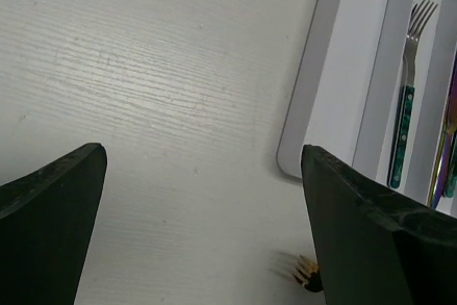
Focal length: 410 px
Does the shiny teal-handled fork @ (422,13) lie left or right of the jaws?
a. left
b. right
b.
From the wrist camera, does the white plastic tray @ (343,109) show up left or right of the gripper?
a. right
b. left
a.
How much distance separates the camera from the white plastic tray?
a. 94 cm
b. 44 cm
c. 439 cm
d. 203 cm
b.
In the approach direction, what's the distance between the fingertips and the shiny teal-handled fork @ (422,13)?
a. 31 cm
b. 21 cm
a.
